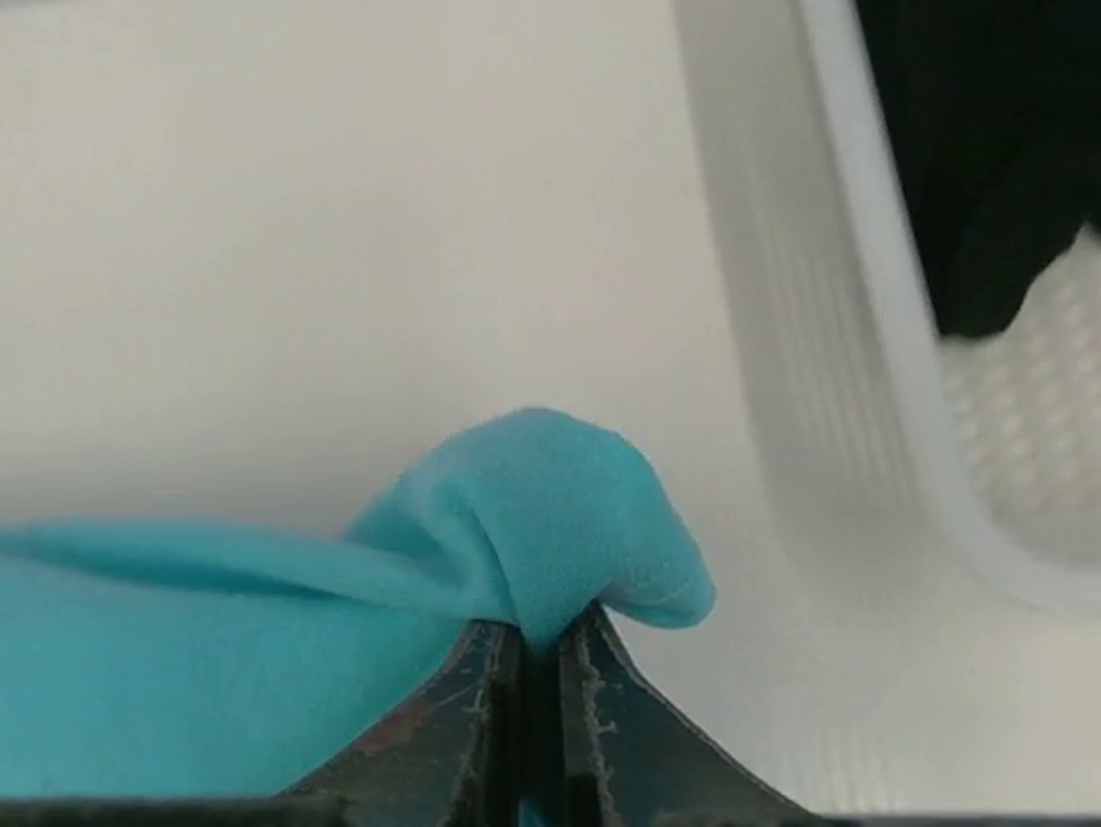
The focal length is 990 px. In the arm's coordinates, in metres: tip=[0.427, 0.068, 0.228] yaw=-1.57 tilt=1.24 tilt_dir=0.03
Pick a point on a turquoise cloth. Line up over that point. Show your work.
Turquoise cloth: pixel (69, 659)
Where the gripper would land: (545, 608)
Gap right in the image ≈ -0.125 m
Gap up in the image ≈ 0.009 m, after correcting for the viewing angle (in raw pixels, the point is below the landing spot)
Image right, in the arm's axes = (cos(yaw), sin(yaw)) = (cos(-1.57), sin(-1.57)) = (0.001, -1.000)
Image up, in the arm's axes = (-sin(yaw), cos(yaw)) = (1.000, 0.001)
Move = gap right · image right + gap up · image up = -0.125 · (0.001, -1.000) + 0.009 · (1.000, 0.001) = (0.009, 0.125) m
Goal = tip + move = (0.427, 0.068) + (0.009, 0.125) = (0.436, 0.193) m
Distance to move = √(0.009² + 0.125²) = 0.125 m
Lined up before the move (within 0.02 m)? 0.125 ≥ 0.02, so no
